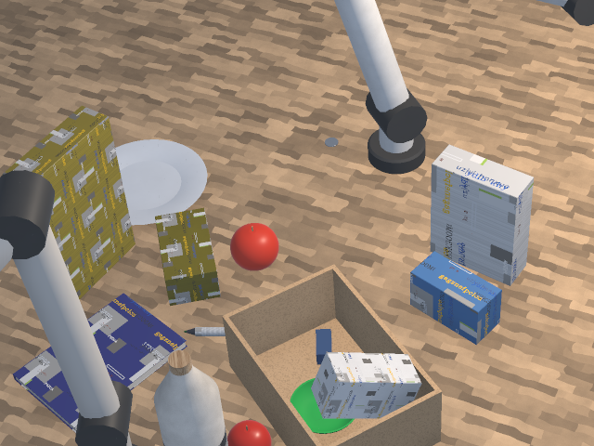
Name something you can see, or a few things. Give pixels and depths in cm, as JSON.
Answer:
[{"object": "plate", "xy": [160, 178], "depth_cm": 240.0}]

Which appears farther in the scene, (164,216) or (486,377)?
(164,216)

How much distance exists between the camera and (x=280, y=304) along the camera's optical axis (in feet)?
6.687

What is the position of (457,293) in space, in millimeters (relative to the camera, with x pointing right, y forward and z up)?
(252, 2053, -110)

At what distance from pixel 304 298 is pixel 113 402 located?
1.317 feet

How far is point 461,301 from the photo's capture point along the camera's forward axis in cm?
204.0

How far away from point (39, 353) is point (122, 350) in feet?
0.466

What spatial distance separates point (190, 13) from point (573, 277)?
3.479 feet

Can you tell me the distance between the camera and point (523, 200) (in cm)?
205.3

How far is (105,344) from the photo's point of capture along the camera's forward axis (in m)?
2.108

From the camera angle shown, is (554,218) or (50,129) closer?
(554,218)

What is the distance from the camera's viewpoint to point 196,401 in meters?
1.709

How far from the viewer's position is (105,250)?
2213 mm

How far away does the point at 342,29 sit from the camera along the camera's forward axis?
270.1cm

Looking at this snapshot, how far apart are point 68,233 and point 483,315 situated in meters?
0.676

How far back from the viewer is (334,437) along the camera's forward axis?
1963mm

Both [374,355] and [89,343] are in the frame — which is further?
[374,355]

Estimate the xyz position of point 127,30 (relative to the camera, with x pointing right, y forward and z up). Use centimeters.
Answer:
(-35.7, 274.6, 40.6)
